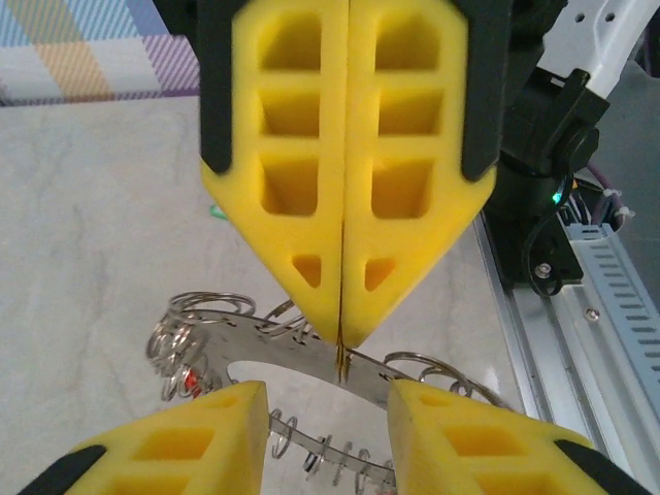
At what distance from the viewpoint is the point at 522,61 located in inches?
4.35

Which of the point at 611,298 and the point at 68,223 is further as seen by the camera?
the point at 68,223

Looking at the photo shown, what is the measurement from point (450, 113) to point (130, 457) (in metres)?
0.073

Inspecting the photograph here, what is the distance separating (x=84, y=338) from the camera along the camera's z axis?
36.5cm

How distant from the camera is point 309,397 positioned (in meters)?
0.315

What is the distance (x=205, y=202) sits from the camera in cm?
46.9

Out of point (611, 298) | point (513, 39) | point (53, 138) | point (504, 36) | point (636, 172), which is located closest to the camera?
point (504, 36)

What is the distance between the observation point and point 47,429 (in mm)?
315

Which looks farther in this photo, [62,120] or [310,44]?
[62,120]

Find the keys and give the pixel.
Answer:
[191,335]

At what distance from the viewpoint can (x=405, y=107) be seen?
0.224 feet

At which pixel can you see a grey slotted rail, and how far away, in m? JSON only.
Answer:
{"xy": [608, 299], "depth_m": 0.346}

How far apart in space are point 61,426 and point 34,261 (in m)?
0.201

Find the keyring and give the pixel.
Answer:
(304, 349)

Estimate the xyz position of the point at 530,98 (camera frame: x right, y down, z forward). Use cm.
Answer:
(15.8, -11.5, 30.7)

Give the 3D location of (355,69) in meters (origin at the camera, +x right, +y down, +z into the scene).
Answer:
(0.005, -0.029, 0.066)

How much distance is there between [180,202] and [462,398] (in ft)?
1.467

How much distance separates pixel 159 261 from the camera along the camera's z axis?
41.7 centimetres

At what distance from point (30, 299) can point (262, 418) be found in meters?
0.420

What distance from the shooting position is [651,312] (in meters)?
0.335
